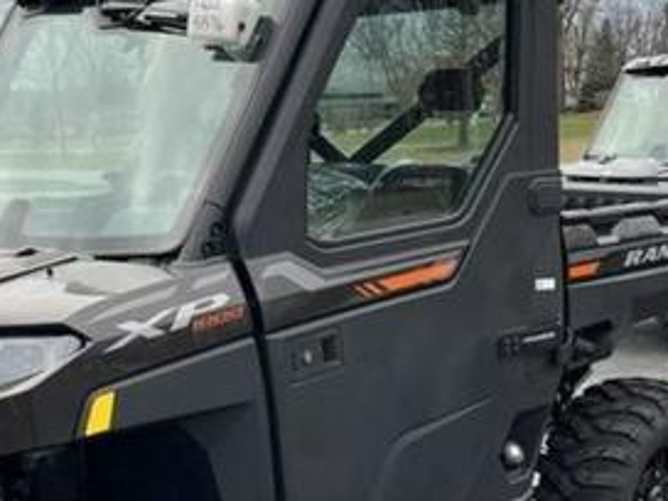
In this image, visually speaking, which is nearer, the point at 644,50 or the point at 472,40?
the point at 472,40

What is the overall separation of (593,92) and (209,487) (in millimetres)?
31436

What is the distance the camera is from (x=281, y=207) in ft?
10.5

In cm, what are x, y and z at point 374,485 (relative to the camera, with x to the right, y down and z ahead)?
(11, 66, 343)

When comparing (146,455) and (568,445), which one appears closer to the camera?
(146,455)

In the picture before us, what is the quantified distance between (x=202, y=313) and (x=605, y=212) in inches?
75.7

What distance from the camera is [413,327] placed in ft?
11.5

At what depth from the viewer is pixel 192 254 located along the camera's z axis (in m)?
3.07

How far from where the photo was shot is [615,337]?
4432 millimetres

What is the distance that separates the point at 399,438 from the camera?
3.48m

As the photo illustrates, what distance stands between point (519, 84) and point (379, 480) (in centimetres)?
128

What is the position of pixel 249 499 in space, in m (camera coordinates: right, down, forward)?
(-0.22, 0.66, 3.18)

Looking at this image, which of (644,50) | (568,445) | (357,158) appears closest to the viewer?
(357,158)

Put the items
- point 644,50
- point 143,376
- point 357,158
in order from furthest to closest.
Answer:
point 644,50
point 357,158
point 143,376

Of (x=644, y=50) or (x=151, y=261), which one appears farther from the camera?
(x=644, y=50)

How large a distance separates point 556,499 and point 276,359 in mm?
1527

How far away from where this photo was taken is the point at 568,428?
14.2 feet

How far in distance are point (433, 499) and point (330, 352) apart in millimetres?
661

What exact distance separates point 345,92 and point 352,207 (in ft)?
1.04

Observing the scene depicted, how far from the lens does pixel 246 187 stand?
314 cm

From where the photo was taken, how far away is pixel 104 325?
9.34 ft

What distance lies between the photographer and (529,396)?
12.8 feet

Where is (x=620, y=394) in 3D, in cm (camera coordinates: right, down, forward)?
(103, 52, 445)
